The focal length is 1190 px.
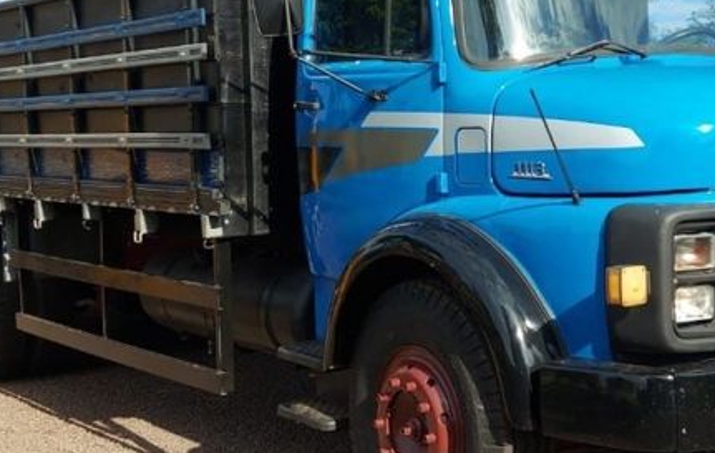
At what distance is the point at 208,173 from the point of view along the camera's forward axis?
17.8ft

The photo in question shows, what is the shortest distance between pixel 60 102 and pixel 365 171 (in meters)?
2.35

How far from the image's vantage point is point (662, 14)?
4.60 meters

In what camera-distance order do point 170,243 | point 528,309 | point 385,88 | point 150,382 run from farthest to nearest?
point 150,382, point 170,243, point 385,88, point 528,309

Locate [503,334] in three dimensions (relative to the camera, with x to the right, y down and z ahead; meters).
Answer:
(0.48, 0.35, 3.89)

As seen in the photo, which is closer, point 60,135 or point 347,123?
point 347,123

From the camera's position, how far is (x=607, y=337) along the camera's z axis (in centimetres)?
382

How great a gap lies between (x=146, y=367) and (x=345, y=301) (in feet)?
5.71

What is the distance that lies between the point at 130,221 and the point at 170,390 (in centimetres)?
132

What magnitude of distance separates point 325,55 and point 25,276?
3267 mm

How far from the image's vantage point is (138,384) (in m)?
7.85

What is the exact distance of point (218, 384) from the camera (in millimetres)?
5403

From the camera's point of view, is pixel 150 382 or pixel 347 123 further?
pixel 150 382

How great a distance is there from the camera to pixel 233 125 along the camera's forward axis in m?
5.33

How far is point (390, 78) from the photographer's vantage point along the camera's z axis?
471 centimetres

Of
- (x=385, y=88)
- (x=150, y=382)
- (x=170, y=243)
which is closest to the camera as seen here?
(x=385, y=88)

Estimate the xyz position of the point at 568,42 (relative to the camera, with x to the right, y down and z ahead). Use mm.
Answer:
(783, -684, 4390)

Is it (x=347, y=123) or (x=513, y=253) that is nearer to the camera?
(x=513, y=253)

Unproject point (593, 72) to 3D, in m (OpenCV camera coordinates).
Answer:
(0.84, -0.55, 4.20)

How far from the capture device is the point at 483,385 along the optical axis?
407 cm

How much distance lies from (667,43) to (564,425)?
1652mm

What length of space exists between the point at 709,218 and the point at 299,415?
1949 millimetres

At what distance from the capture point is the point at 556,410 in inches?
149
